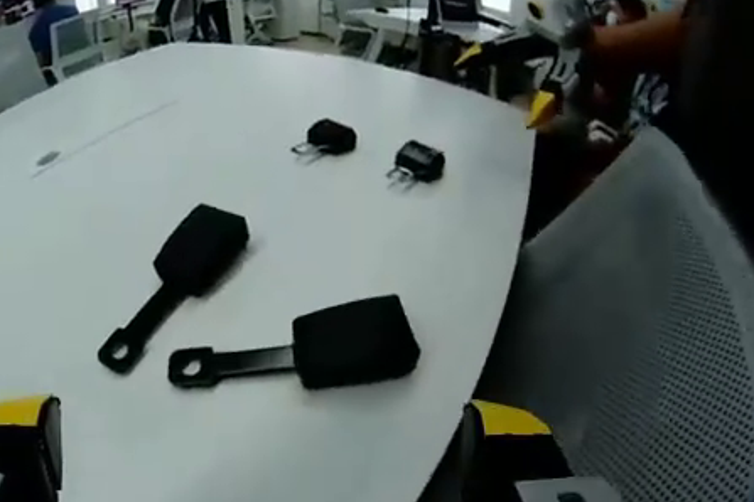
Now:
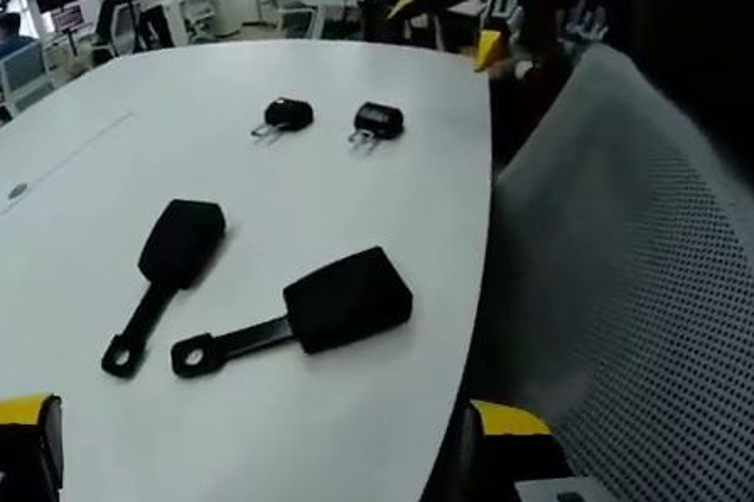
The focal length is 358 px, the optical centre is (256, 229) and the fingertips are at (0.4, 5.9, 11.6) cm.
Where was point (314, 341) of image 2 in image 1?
[314, 377]
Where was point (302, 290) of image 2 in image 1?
[312, 325]
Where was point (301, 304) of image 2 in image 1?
[308, 337]
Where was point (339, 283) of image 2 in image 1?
[350, 327]
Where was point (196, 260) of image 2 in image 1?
[212, 269]
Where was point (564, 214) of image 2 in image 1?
[589, 287]
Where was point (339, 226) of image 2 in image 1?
[362, 263]
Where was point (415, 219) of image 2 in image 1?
[438, 271]
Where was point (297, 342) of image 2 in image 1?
[296, 375]
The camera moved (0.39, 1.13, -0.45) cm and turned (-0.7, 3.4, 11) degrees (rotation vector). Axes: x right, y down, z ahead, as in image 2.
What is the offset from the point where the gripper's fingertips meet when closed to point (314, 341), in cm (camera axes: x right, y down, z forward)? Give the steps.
Match in image 1: (314, 377)
Lens distortion: too large to triangulate
Depth by eye ≈ 21.0 cm
Right of the camera ≈ 3.5 cm
Down from the camera ≈ 6.9 cm
From the fingertips = (right, down, depth) - fingertips = (3.5, 6.9, 21.0) - (0.4, 5.9, 11.6) = (3.1, 1.0, 9.4) cm
Would closing now pinch that exact spot? no
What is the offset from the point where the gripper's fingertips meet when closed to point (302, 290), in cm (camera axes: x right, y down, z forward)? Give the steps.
Match in image 1: (312, 325)
Lens distortion: too large to triangulate
Depth by eye ≈ 22.5 cm
Right of the camera = (x - centre x) · depth / focal length = (302 - 256) · 22.5 / 358 = 2.9 cm
Down from the camera = (y - centre y) · depth / focal length = (290 - 229) · 22.5 / 358 = 3.8 cm
From the fingertips = (right, down, depth) - fingertips = (2.9, 3.8, 22.5) - (0.4, 5.9, 11.6) = (2.5, -2.1, 10.9) cm
Would closing now pinch that exact spot? no
